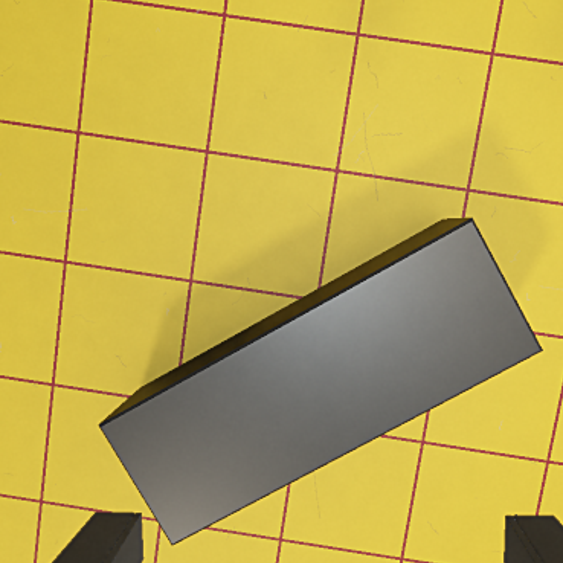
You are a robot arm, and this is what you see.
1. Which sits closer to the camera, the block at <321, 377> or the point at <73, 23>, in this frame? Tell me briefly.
That's the block at <321, 377>.
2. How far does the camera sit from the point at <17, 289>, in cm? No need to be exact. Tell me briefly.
Roughly 29 centimeters.
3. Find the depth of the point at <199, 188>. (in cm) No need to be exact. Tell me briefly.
Roughly 28 centimeters.
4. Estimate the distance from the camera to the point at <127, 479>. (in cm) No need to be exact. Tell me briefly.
About 30 centimeters from the camera.
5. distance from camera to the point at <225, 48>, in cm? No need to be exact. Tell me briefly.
I'd estimate 28 centimeters.
